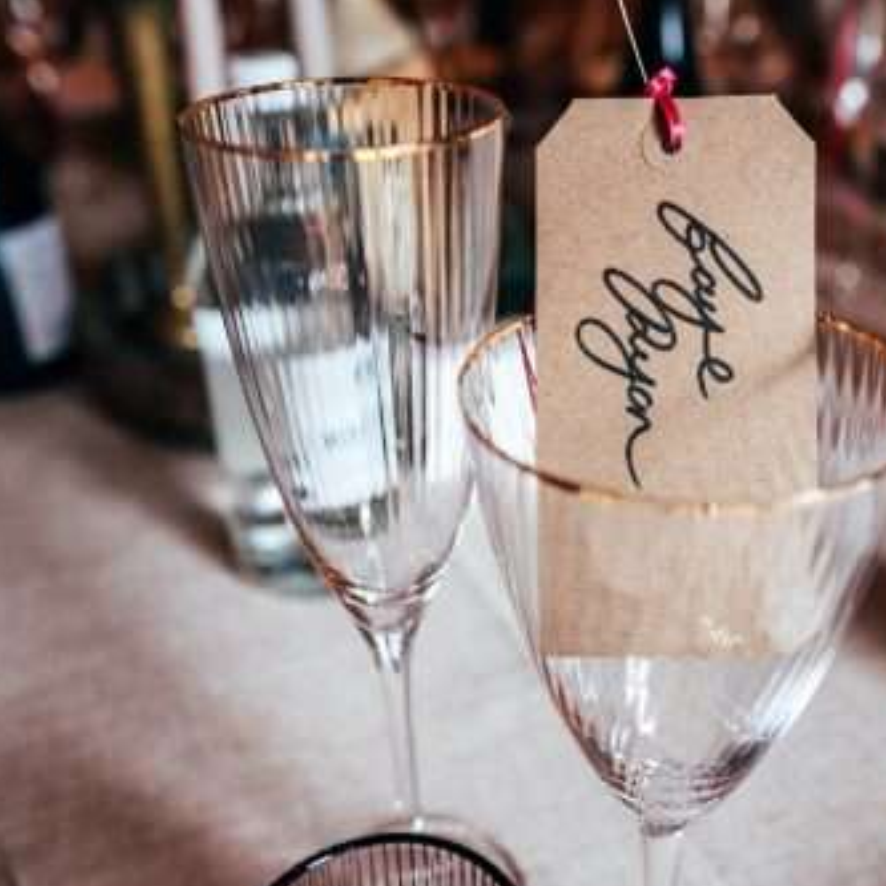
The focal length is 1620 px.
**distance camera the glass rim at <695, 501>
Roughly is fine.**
About 12 inches.

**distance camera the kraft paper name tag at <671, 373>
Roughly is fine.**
About 13 inches.

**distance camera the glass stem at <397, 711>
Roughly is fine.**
About 17 inches.

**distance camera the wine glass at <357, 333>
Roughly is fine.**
About 15 inches.

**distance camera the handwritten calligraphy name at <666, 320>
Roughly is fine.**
About 13 inches.

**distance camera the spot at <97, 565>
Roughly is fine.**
About 23 inches.

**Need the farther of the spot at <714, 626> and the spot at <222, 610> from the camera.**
The spot at <222, 610>.

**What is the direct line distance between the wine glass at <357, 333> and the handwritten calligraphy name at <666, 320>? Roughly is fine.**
About 3 inches.

